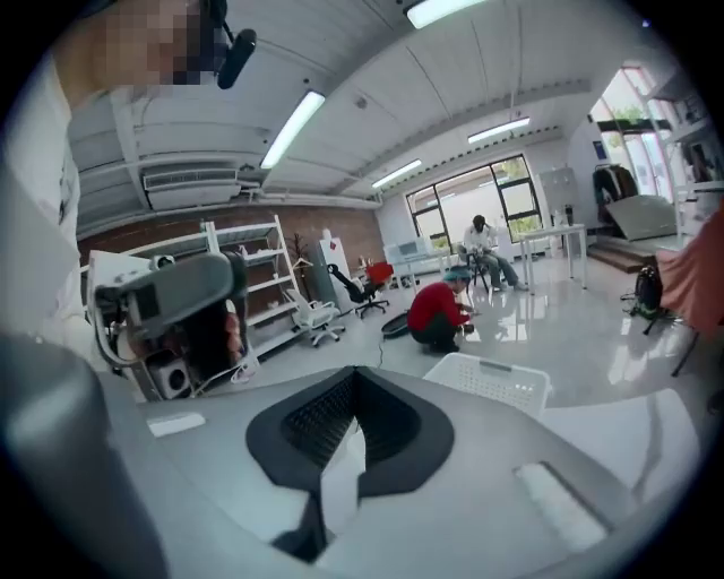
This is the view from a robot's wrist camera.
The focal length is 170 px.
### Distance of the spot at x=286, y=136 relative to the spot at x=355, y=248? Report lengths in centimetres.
~350.5 cm

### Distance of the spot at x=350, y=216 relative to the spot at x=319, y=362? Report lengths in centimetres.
~403.4 cm

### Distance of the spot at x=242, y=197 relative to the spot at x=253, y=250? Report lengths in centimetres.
~94.7 cm

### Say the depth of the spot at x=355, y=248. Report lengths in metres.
Around 4.813 m.

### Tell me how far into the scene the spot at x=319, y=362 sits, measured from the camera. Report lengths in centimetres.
It's 189.1 cm away.

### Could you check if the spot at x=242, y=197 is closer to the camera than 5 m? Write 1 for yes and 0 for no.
1

